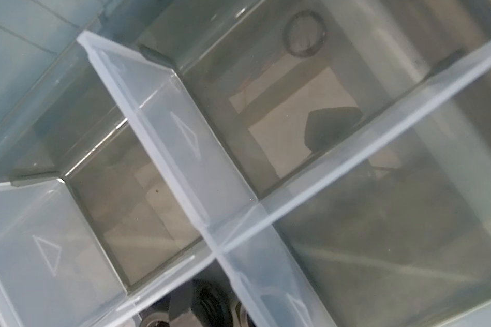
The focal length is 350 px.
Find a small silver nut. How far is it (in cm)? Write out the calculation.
Pixel: (199, 302)
Endpoints: (169, 320), (228, 307)
Size in pixels = √((228 − 169)² + (320 − 307)²) = 60 px
Real size ≈ 2.4 cm
Depth = focal length × real size ÷ size in pixels = 350 × 2.4 ÷ 60 = 14.0 cm
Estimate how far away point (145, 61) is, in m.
0.116
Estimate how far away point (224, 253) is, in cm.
8.2
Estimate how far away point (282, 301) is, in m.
0.097
